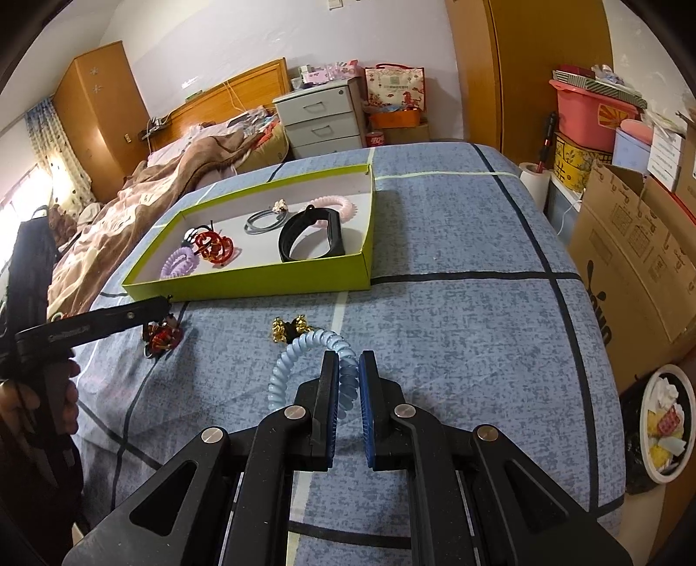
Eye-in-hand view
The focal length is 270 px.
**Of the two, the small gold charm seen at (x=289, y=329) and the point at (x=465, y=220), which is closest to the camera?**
the small gold charm seen at (x=289, y=329)

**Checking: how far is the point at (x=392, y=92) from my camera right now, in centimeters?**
119.9 cm

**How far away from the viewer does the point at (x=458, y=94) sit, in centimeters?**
122.4 cm

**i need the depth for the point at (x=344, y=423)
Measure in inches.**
5.0 in

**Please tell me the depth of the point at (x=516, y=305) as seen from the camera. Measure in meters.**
0.148 m

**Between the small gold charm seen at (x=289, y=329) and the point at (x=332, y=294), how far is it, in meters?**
0.042 m

